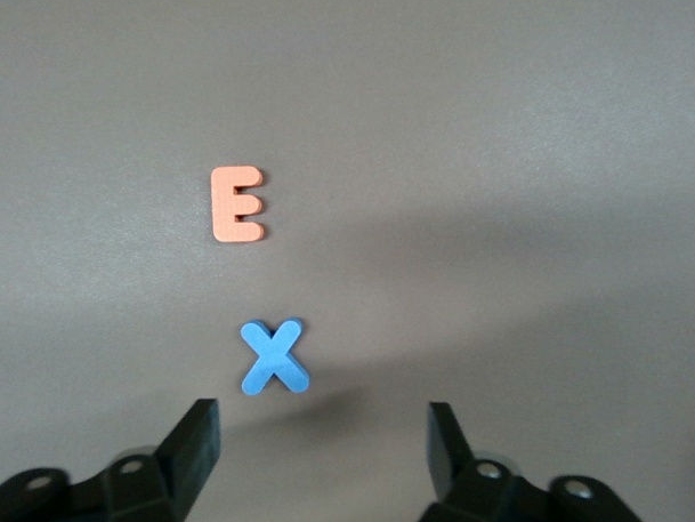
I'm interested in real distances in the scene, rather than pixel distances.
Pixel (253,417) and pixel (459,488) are 122 millimetres apart.
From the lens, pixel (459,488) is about 102 millimetres away.
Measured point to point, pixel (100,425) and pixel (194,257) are 88 millimetres apart.
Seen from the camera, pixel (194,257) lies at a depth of 196 millimetres.
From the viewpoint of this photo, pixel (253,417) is 201 millimetres away.
